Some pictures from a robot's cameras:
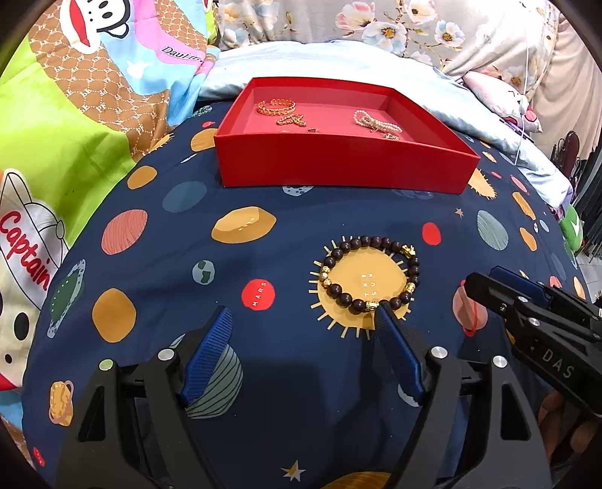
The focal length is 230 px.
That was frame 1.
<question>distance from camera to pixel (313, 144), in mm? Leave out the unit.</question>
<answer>157</answer>
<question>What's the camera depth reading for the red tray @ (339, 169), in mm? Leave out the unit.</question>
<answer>176</answer>
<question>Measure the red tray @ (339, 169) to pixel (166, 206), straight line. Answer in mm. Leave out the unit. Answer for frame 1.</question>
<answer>146</answer>
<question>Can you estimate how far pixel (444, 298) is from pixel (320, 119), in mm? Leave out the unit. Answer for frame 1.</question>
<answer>271</answer>
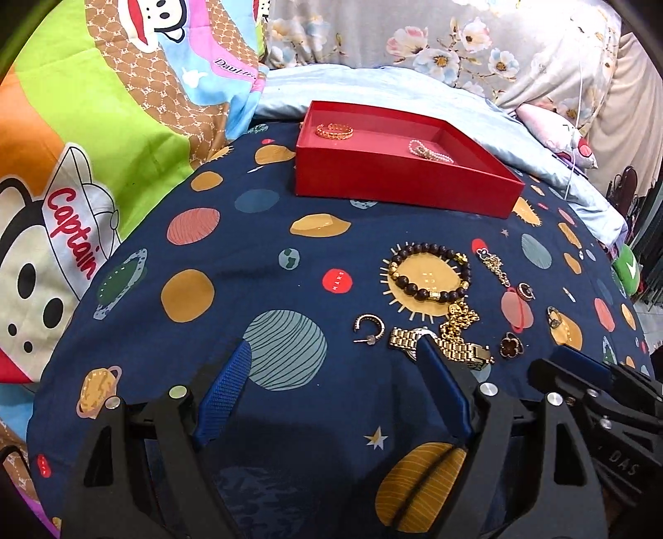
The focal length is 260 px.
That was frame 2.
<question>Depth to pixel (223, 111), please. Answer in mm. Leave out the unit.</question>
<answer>310</answer>
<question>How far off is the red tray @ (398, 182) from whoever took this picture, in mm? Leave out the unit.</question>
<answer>214</answer>
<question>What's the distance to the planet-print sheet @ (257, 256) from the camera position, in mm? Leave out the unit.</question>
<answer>167</answer>
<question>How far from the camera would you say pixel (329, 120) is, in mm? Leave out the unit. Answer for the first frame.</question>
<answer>290</answer>
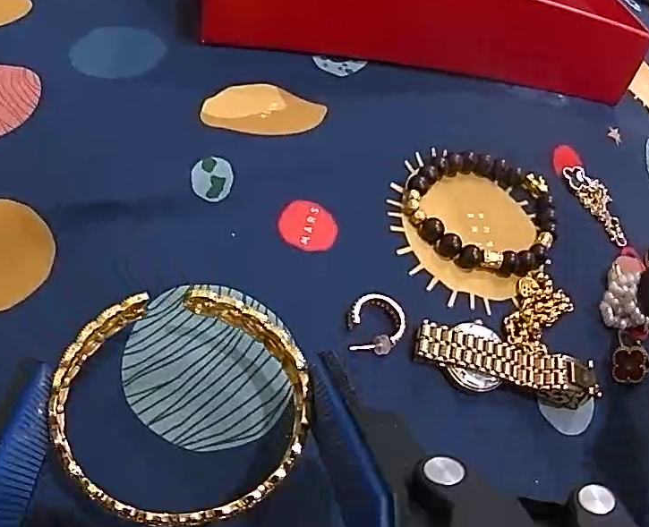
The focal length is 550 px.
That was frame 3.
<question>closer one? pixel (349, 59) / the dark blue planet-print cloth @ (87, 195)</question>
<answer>dark blue planet-print cloth @ (87, 195)</answer>
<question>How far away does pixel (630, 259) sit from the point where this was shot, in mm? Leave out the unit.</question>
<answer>214</answer>
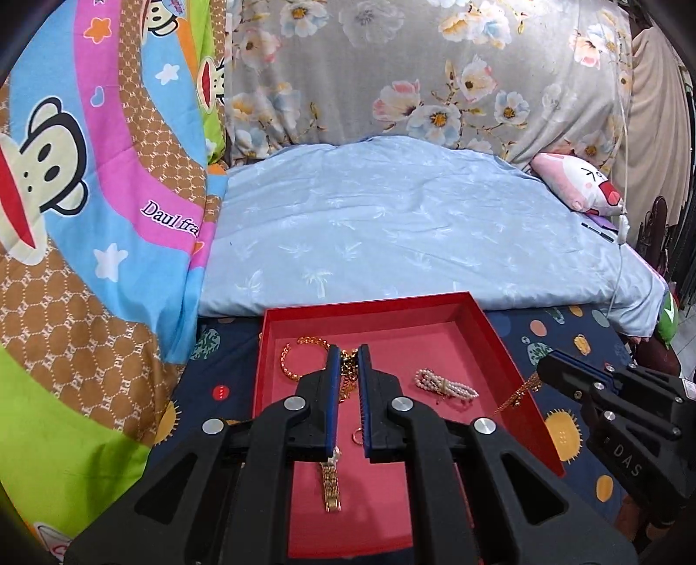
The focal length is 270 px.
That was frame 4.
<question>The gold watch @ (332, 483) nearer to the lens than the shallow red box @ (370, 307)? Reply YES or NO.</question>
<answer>YES</answer>
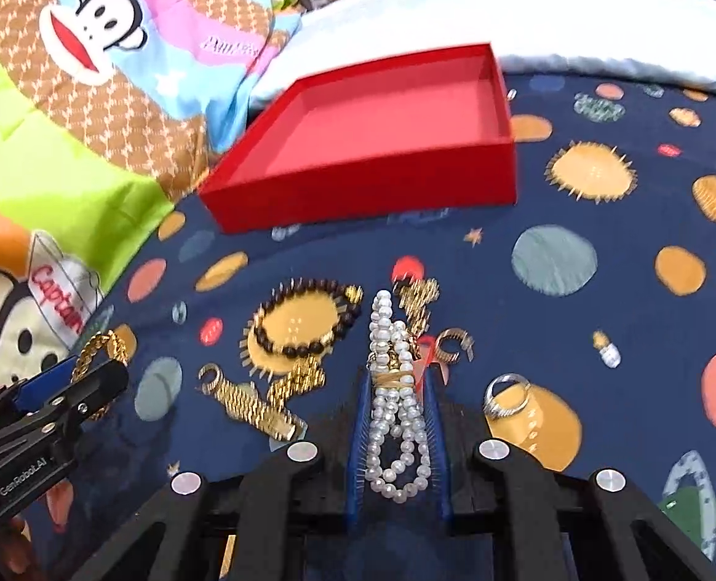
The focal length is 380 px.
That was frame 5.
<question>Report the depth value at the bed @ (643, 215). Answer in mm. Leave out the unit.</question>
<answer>193</answer>
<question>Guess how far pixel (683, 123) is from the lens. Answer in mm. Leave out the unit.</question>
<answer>238</answer>
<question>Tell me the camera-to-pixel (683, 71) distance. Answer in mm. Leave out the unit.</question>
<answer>258</answer>
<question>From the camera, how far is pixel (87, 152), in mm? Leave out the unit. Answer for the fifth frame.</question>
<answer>360</answer>
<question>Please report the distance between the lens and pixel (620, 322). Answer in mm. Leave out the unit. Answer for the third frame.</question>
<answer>189</answer>
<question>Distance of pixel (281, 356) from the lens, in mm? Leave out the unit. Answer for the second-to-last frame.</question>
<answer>279</answer>
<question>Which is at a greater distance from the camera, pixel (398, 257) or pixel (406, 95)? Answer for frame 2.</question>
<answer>pixel (406, 95)</answer>
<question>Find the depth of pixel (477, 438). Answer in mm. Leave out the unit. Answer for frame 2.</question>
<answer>50</answer>
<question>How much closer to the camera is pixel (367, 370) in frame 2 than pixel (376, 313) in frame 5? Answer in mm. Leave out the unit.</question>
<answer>20</answer>
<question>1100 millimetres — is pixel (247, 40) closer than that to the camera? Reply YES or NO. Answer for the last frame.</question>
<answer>YES</answer>
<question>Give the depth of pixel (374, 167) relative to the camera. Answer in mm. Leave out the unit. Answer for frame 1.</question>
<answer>175</answer>
